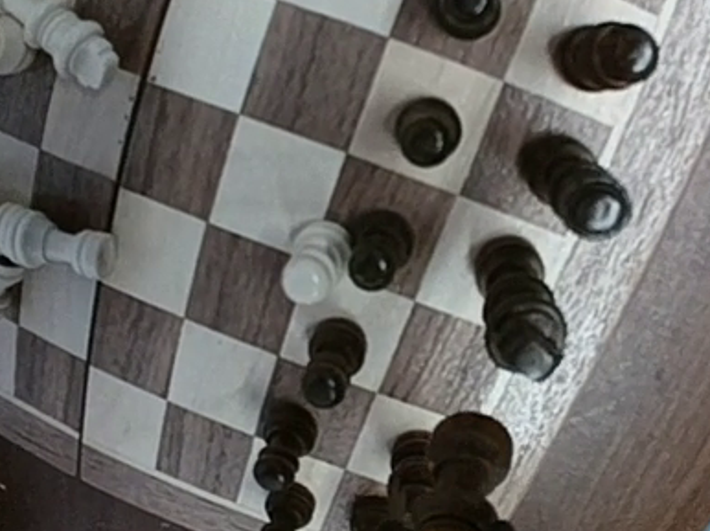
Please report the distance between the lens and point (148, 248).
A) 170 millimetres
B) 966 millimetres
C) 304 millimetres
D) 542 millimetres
A) 170 millimetres
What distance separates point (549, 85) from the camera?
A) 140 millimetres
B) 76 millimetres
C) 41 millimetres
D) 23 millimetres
A) 140 millimetres
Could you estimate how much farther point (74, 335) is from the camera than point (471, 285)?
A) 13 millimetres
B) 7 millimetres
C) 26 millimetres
C) 26 millimetres
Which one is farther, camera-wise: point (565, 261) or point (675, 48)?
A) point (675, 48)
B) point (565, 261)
B) point (565, 261)
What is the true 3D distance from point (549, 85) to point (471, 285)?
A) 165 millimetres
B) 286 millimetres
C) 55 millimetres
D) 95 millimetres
C) 55 millimetres
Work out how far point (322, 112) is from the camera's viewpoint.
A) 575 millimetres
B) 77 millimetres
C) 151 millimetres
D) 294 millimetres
C) 151 millimetres
